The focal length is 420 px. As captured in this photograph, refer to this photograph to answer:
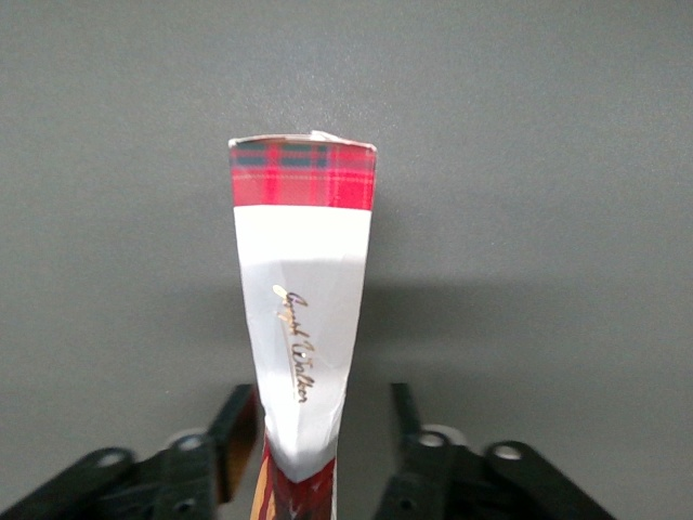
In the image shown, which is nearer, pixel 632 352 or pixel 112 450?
pixel 112 450

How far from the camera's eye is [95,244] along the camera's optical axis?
22.1 centimetres

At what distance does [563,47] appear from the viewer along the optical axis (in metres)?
0.209

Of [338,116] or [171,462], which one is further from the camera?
[338,116]

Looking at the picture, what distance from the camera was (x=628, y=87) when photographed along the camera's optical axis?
8.31 inches

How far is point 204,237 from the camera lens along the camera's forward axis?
0.723 ft

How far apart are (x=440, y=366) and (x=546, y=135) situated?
0.132 m

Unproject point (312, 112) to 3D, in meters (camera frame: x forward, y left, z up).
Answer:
(0.213, 0.019, 0.078)

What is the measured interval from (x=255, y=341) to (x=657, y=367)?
22.3 centimetres

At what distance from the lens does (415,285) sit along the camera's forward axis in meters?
0.223

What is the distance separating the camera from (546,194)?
0.217m

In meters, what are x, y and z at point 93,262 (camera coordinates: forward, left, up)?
(0.222, 0.136, 0.002)

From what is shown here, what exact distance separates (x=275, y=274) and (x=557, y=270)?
0.168 m

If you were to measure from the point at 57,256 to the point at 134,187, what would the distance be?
0.184ft

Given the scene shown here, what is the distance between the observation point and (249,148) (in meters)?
0.112

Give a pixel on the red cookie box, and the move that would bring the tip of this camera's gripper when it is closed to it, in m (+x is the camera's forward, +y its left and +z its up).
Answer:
(303, 324), offset (-0.047, 0.001, 0.036)

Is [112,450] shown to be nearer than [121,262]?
Yes

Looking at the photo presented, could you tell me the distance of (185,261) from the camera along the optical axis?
0.222 meters
